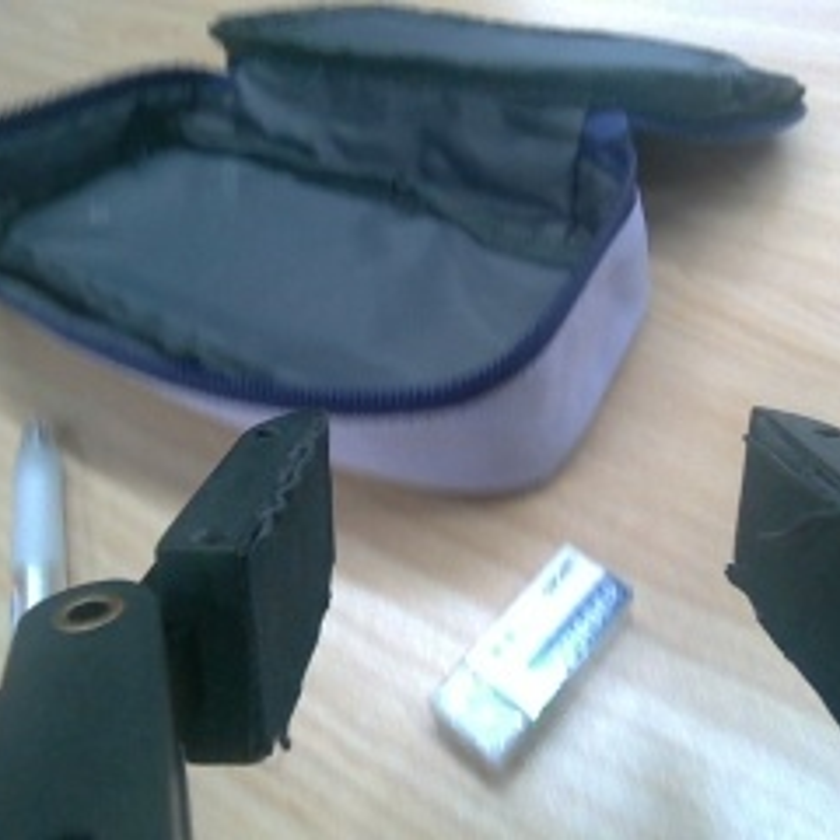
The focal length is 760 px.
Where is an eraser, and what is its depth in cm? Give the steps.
Location: (526, 659)
Opposite edges: (459, 745), (603, 569)
Size in pixels = √((603 − 459)² + (745 − 569)²) = 227 px
Physical size ≈ 4.4 cm
Distance = focal length × physical size ÷ size in pixels = 760 × 4.4 ÷ 227 = 14.7 cm
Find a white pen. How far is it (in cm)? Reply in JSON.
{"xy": [36, 561], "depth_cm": 17.6}
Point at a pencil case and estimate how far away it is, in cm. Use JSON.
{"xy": [320, 229], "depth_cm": 25.1}
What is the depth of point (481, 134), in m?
0.241
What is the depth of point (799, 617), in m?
0.085
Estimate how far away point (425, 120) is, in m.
0.253
